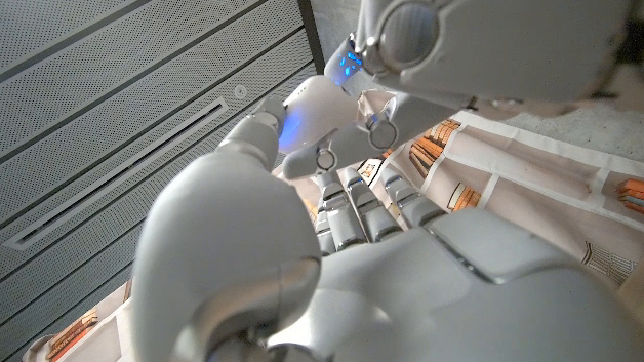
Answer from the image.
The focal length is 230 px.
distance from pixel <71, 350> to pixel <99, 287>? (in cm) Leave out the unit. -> 103.8
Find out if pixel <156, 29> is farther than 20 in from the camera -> yes
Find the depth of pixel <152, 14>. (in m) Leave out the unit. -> 0.977
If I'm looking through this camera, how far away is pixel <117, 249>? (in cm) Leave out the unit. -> 136.7
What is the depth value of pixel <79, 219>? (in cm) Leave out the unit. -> 117.4
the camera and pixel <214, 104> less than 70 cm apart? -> no
